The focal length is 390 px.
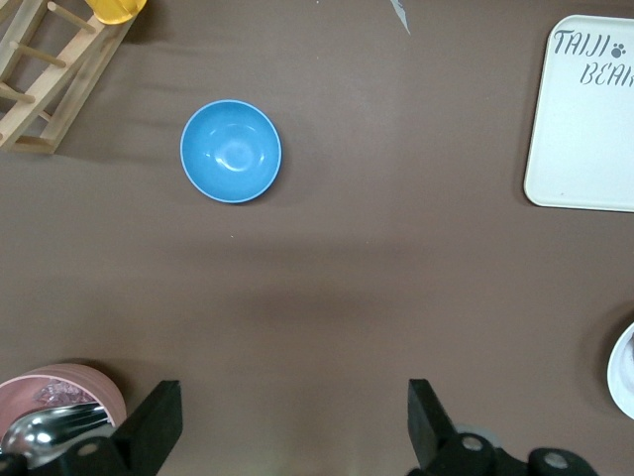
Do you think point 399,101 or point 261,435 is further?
point 261,435

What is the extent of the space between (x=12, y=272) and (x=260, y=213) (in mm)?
402

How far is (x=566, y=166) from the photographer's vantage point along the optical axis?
1.874 feet

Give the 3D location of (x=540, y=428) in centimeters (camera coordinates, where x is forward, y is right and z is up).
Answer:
(66.2, 38.3, -32.4)

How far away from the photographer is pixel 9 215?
57.9cm

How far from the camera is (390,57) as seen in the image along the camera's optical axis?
54.2 centimetres

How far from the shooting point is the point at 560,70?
54.5 centimetres

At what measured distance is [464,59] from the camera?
0.543 metres

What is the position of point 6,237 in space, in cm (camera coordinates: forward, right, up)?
(58.6, -48.3, 0.8)

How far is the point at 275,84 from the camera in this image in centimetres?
54.7

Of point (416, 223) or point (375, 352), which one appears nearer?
point (416, 223)

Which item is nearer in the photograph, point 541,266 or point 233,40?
point 233,40

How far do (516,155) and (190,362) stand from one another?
1.991 feet

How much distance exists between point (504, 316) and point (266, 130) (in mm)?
472

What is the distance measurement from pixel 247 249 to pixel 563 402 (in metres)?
0.594

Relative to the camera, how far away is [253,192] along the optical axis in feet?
1.782

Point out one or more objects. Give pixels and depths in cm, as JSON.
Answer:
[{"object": "metal spoon", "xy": [45, 426], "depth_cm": 58.1}]

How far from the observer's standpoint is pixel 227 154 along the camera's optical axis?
556mm
